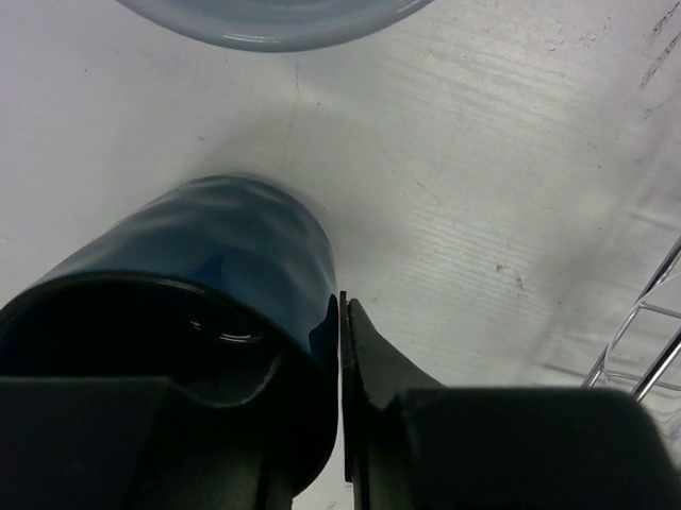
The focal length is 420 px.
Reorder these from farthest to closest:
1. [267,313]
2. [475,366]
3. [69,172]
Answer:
[475,366], [69,172], [267,313]

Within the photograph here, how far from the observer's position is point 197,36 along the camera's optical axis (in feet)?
0.479

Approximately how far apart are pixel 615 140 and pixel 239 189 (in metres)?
0.138

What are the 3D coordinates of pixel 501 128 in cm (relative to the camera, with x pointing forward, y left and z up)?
(15.2, -5.7, 4.8)

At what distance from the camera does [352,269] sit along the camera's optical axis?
0.179m

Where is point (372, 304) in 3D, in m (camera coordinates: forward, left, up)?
(0.186, -0.011, -0.021)

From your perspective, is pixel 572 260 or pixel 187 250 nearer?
pixel 187 250

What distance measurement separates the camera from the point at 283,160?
16.2 centimetres

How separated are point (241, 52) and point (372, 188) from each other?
0.069m

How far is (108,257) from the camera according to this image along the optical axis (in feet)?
0.307

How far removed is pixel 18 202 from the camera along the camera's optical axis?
0.176 metres

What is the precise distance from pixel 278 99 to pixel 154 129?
0.166ft

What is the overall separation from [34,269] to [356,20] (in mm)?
177

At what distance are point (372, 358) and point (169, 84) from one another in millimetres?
127

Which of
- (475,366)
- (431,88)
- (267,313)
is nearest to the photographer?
(267,313)

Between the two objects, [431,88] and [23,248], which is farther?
[23,248]

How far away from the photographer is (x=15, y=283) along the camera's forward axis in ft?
0.632

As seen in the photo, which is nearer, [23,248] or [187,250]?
[187,250]

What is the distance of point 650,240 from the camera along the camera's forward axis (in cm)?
16.6

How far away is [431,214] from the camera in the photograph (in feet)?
0.549

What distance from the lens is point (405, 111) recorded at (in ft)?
0.499

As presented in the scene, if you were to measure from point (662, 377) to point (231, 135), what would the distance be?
0.220 metres

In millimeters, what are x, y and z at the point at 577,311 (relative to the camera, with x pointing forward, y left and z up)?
(181, -101, -24)
